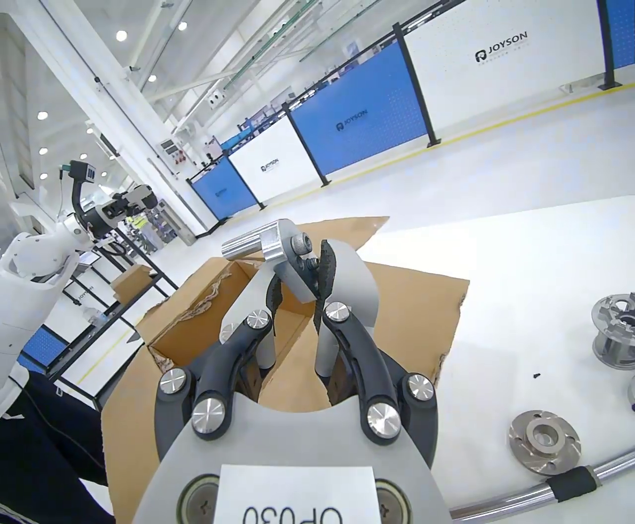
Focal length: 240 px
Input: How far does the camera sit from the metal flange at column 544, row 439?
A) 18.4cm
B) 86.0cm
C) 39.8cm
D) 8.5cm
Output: A
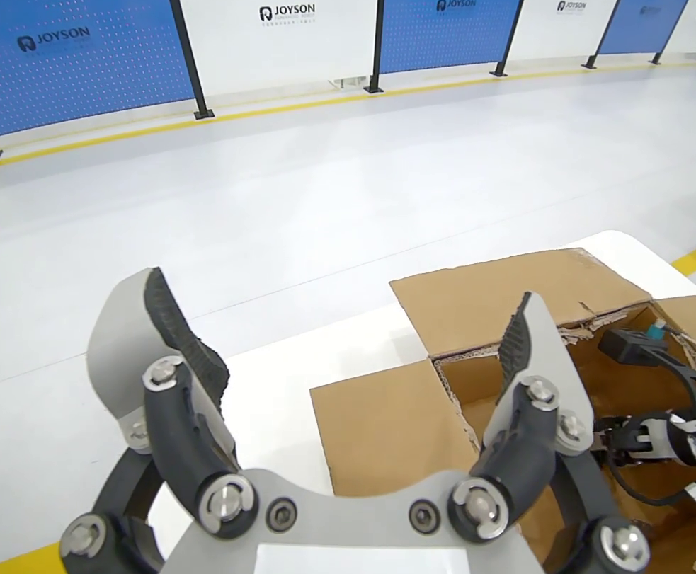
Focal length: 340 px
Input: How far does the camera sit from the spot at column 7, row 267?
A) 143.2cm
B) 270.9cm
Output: A
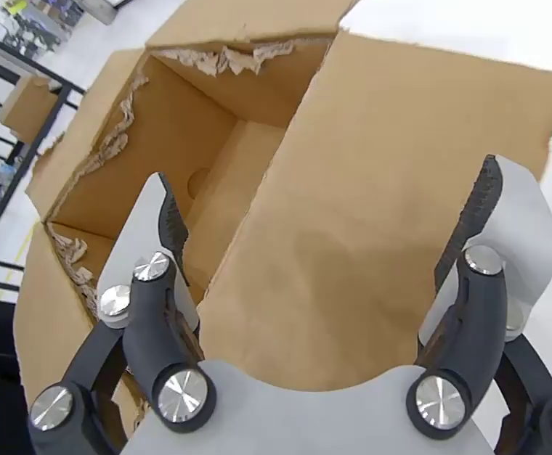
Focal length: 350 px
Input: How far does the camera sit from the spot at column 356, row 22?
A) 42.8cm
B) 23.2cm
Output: A
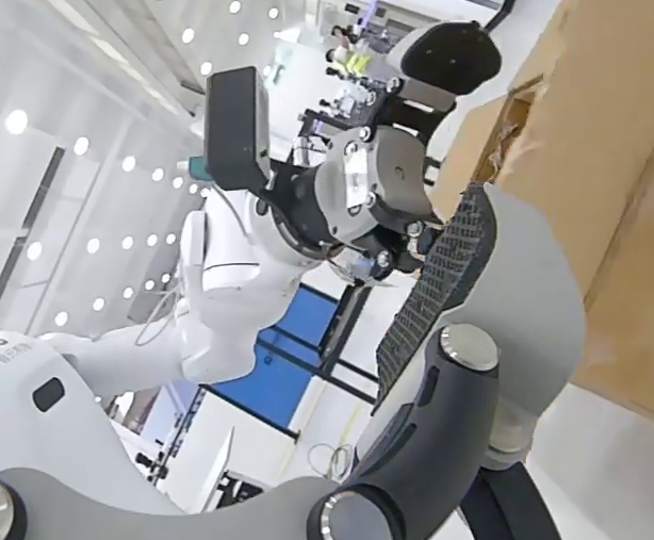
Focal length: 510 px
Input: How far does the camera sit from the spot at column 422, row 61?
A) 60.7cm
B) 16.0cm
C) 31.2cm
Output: C
